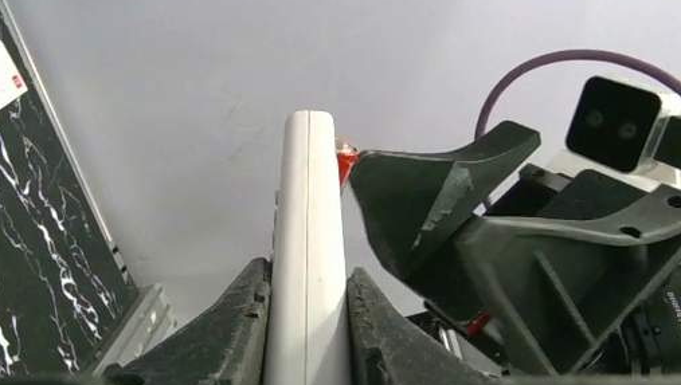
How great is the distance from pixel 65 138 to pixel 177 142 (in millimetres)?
139

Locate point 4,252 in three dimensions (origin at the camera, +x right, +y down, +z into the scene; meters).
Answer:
(-0.314, 0.057, 0.527)

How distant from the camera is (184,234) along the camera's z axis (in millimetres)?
807

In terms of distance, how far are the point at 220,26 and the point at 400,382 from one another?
0.70 m

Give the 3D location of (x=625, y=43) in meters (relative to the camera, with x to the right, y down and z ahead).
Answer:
(0.345, -0.180, 0.717)

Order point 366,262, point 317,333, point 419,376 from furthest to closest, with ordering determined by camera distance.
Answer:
point 366,262, point 317,333, point 419,376

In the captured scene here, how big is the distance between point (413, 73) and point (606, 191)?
1.609 ft

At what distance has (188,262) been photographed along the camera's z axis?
822 millimetres

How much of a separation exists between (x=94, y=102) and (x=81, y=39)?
3.16 inches

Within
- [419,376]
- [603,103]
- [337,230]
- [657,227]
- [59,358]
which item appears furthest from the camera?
[59,358]

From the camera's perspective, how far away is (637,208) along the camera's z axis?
0.23 m

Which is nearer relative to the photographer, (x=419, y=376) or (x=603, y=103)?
(x=419, y=376)

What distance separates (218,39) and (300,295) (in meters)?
0.66

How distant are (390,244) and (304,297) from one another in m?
0.14

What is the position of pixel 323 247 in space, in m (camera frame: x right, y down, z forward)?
(-0.004, 0.013, 0.132)

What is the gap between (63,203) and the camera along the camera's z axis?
0.66 metres

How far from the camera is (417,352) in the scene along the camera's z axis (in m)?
0.09

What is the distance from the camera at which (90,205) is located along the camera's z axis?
728 millimetres

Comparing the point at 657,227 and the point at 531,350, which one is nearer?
the point at 531,350

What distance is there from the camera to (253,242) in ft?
2.66

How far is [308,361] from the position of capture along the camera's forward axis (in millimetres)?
104

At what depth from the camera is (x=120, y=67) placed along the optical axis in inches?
28.91
